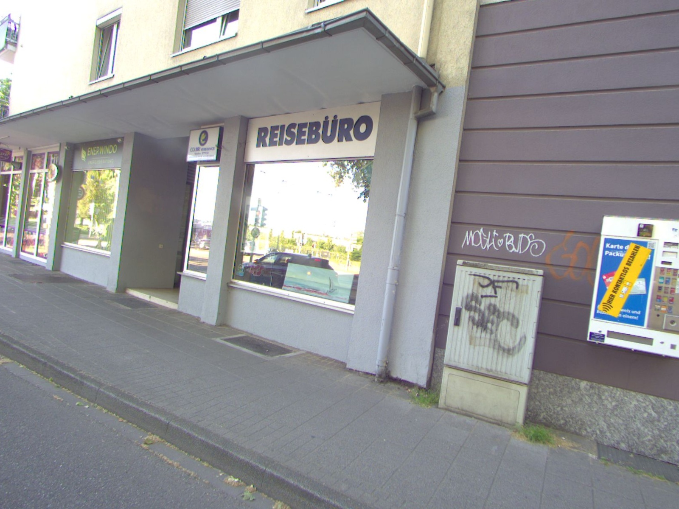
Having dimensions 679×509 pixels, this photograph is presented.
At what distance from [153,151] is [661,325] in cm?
901

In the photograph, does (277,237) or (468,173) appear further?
(277,237)

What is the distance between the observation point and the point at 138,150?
342 inches

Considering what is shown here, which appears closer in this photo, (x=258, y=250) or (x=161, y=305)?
(x=258, y=250)

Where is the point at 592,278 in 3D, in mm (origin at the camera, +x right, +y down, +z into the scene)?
(2271, 210, 3680)

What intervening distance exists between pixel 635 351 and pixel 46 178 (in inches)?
550

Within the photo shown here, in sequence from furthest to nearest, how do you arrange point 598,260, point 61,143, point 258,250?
point 61,143 → point 258,250 → point 598,260

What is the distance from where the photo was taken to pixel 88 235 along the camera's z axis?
11.4m

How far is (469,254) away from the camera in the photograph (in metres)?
4.20

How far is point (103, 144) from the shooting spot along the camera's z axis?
986 centimetres

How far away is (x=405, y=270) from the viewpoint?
452 centimetres

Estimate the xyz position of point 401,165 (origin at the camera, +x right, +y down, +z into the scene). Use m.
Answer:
(0.70, -0.96, 4.70)

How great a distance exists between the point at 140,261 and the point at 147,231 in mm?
615

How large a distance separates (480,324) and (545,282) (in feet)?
2.22

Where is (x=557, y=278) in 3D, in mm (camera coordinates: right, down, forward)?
(2020, 219, 3807)

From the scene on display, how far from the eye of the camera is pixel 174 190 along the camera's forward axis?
9377 mm

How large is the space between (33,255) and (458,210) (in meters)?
12.5

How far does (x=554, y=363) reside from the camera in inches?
148

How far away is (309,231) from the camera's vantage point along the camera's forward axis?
34.5 feet

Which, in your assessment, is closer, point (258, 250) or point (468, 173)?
point (468, 173)

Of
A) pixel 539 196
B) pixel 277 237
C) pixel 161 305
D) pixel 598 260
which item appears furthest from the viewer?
pixel 277 237

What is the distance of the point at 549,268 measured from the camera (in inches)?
151

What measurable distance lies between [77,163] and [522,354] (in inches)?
439
